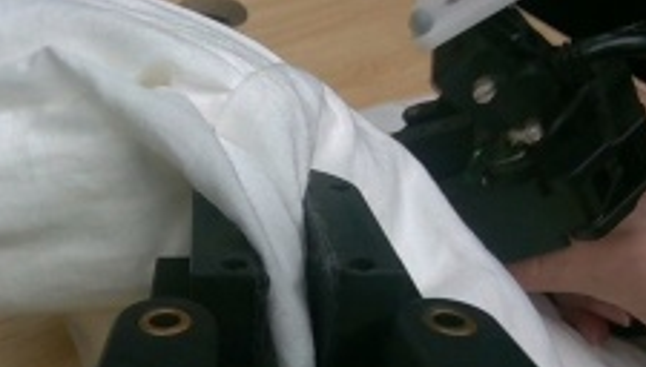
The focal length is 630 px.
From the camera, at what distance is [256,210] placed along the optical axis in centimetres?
9.1

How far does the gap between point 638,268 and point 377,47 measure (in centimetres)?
28.6

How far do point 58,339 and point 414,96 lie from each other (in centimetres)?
27.5

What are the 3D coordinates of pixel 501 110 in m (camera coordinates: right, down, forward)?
(0.050, -0.021, 0.193)

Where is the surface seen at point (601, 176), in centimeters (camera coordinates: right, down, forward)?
(7.8, -0.2, 19.3)

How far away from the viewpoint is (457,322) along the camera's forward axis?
0.076 meters

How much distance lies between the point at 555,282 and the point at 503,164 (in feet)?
0.151

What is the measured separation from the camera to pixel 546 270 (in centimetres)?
21.3

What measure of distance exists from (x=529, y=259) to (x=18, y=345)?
0.621 ft

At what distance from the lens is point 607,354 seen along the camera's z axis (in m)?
0.236

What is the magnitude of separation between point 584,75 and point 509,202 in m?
0.041

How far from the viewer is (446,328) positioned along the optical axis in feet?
0.239

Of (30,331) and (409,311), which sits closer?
(409,311)

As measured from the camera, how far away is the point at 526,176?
19.7 cm

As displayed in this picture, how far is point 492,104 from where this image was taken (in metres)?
0.193

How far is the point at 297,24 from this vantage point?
17.94 inches

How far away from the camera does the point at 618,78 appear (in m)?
0.189

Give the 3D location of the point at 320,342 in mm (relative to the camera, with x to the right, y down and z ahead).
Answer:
(-1, 21, 83)

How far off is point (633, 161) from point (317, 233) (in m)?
0.137

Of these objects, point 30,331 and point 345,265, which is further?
point 30,331
